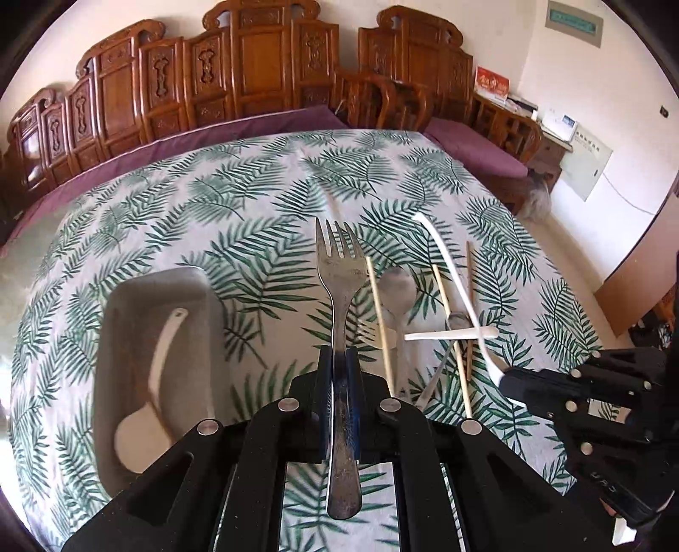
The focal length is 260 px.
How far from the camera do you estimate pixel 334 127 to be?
2.761 feet

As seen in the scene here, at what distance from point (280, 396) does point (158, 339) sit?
143mm

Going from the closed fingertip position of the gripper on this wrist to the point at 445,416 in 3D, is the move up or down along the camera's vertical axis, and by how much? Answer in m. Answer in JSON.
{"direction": "down", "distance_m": 0.082}

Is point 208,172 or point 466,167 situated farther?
point 466,167

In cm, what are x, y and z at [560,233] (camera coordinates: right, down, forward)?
(147.7, -37.1, 124.2)

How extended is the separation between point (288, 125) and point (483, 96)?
45.38 inches

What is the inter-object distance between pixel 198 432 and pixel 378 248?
0.951 ft

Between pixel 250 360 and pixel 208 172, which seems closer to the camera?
pixel 250 360

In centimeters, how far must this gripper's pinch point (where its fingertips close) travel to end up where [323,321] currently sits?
12.6

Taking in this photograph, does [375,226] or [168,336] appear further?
[375,226]

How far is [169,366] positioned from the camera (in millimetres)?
208

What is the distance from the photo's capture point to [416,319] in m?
0.265

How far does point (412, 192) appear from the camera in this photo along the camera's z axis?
40.8 centimetres

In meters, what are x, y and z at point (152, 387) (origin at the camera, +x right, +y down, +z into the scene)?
(-0.164, 0.086, 0.175)

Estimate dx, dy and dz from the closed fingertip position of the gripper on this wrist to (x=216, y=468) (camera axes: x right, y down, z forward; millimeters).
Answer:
(-34, 15, -77)

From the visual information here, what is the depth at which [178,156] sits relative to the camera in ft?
1.516

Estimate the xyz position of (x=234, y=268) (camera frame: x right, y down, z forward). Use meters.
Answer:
(-0.120, -0.024, 0.282)

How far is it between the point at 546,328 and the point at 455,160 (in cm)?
44.2

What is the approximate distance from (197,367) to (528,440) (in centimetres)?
34.2

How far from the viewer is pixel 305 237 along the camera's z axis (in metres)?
0.322

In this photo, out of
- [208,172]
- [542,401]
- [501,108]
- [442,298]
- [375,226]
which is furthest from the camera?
[501,108]

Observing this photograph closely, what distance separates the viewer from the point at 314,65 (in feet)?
2.786

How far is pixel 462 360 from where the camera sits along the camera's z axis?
0.769 feet

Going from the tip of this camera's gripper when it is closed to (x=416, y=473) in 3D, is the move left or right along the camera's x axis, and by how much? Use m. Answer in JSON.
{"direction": "right", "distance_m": 0.019}

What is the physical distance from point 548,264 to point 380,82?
2.149 ft

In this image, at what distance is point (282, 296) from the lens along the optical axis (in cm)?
26.8

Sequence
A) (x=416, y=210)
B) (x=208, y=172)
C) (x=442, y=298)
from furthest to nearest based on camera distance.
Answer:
(x=208, y=172) > (x=416, y=210) > (x=442, y=298)
